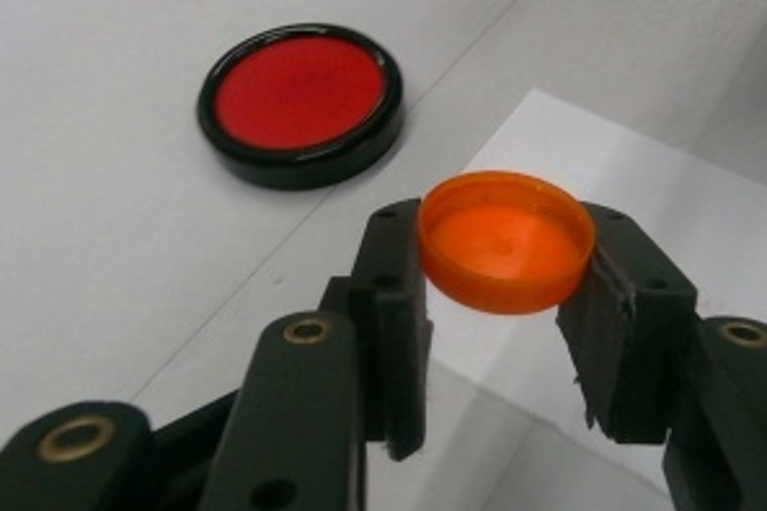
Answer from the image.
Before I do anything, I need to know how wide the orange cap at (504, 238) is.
~0.9 in
